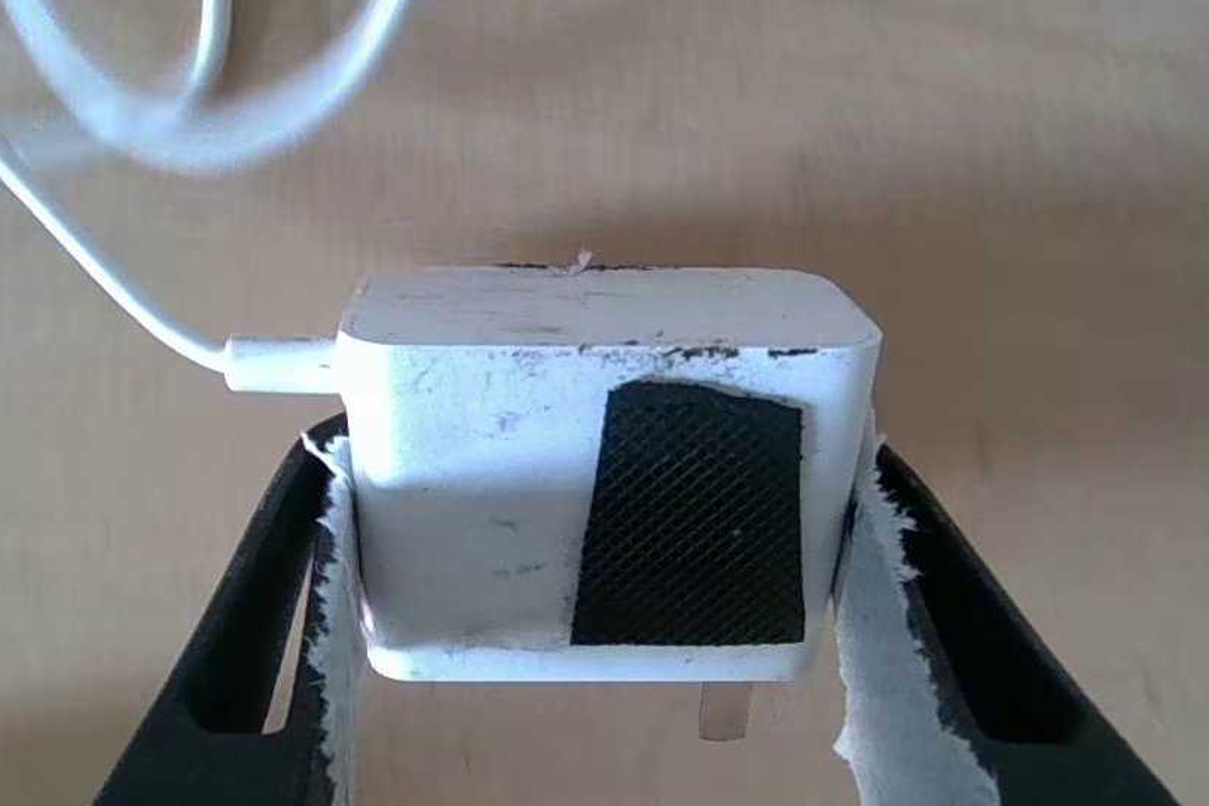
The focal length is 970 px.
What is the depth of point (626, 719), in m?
0.194
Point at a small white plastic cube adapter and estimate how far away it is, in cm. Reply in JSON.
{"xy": [485, 354], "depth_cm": 10.2}
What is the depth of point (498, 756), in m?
0.195
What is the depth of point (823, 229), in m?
0.158
